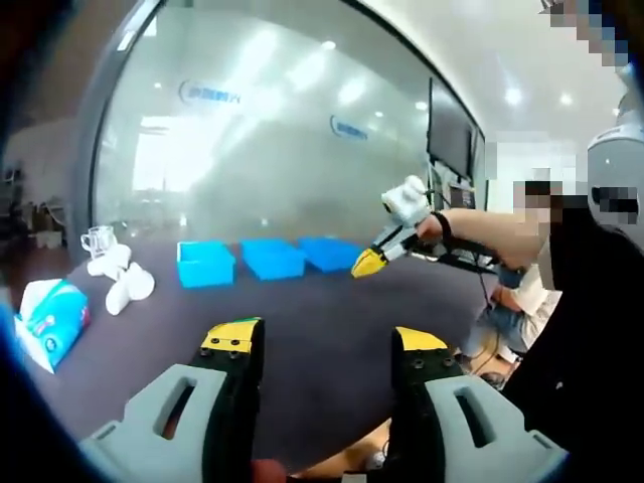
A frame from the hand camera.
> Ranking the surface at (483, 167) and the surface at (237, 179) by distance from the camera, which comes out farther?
surface at (483, 167)
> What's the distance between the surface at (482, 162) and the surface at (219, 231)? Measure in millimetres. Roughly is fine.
3645
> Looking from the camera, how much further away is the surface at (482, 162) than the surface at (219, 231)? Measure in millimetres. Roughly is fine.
1972
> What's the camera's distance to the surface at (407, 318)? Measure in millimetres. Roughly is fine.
328
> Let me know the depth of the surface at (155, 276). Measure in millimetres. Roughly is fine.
335
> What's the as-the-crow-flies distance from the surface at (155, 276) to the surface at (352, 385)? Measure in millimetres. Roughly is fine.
427
